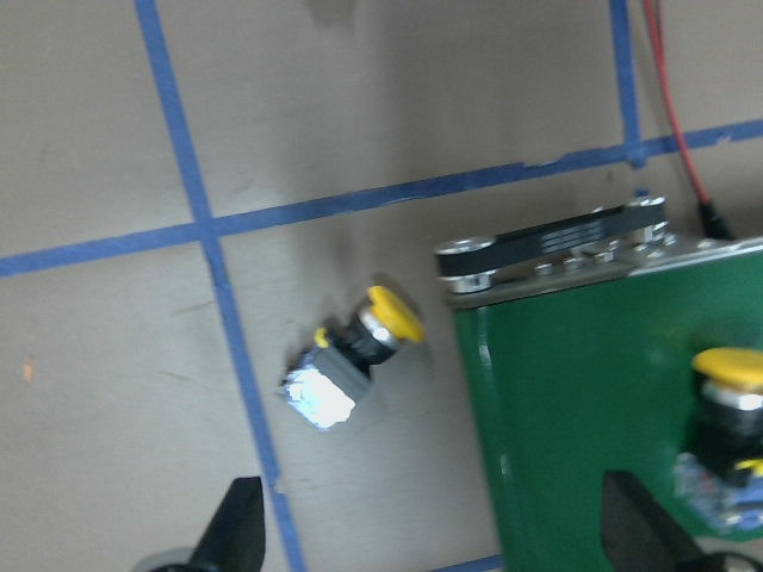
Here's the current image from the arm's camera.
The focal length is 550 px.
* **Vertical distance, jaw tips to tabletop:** 158mm.
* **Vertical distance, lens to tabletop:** 302mm.
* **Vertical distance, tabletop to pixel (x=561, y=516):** 74mm.
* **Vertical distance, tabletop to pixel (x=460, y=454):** 0mm.
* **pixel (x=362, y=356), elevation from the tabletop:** 27mm.
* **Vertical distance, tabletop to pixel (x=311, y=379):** 27mm.
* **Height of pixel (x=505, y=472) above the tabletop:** 72mm.
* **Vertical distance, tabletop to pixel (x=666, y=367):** 72mm.
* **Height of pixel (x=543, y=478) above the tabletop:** 73mm.
